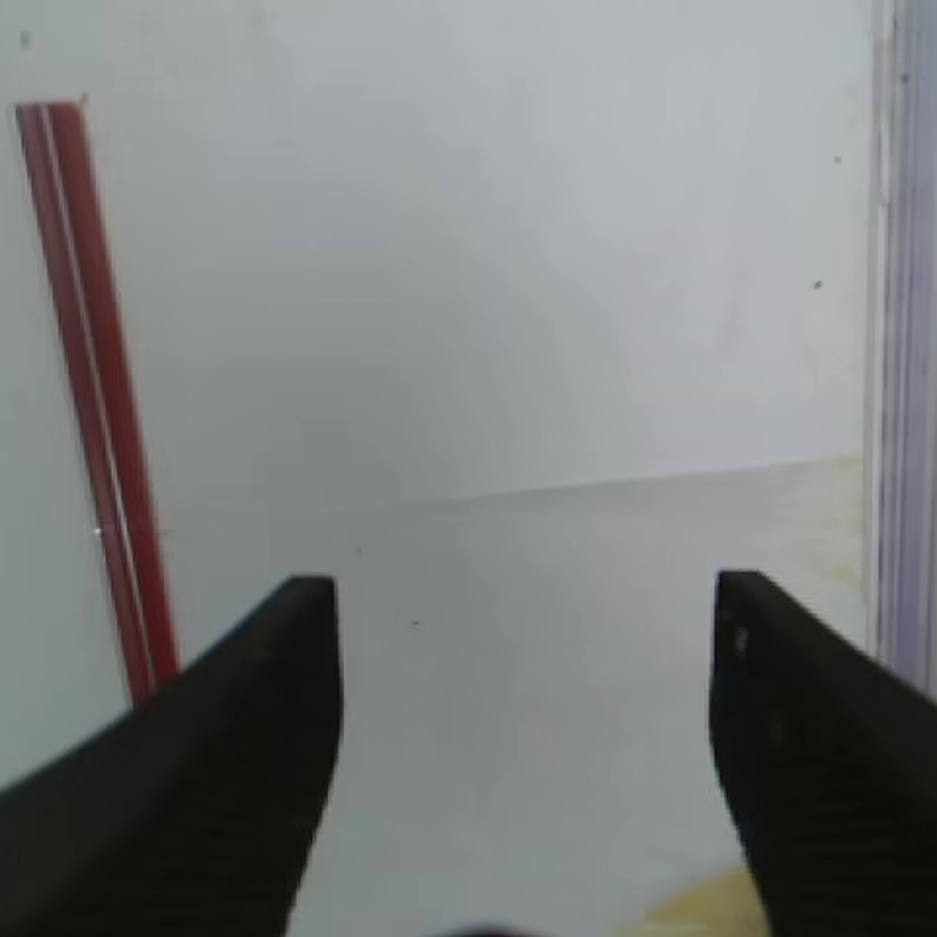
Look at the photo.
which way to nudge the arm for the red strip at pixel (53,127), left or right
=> left
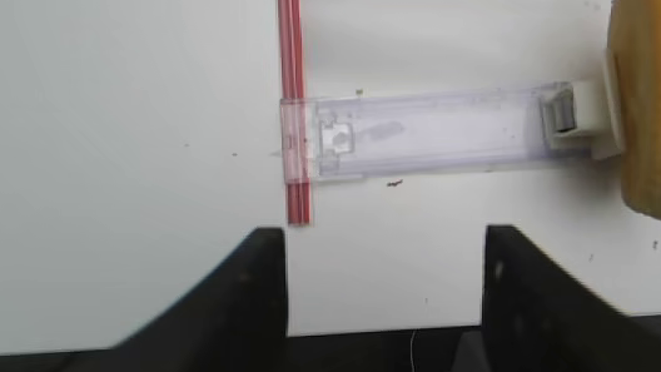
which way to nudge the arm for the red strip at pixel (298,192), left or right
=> left
